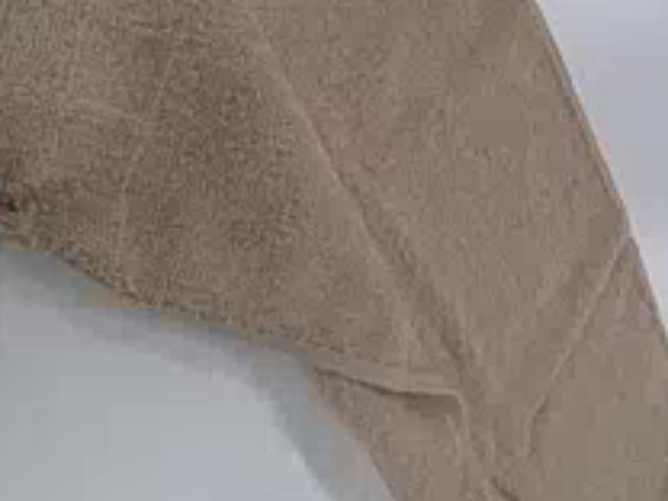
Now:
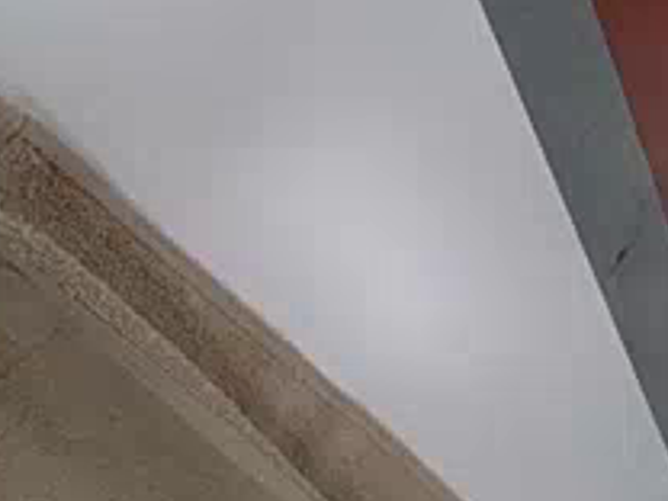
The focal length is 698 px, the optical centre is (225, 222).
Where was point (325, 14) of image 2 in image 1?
out of view
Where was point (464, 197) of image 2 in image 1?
out of view
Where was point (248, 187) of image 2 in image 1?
out of view
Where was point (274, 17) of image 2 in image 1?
out of view
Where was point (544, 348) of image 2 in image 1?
[666, 22]
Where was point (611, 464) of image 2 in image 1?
out of view
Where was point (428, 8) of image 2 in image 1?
out of view
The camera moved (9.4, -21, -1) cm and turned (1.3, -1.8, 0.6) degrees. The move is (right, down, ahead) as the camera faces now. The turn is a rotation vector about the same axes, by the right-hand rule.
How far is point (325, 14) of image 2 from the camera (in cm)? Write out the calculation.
Match in image 1: out of view, so can't triangulate
Depth by eye ~ 34.6 cm
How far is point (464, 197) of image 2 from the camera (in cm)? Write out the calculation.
Match in image 1: out of view, so can't triangulate
Depth by eye ~ 41.0 cm
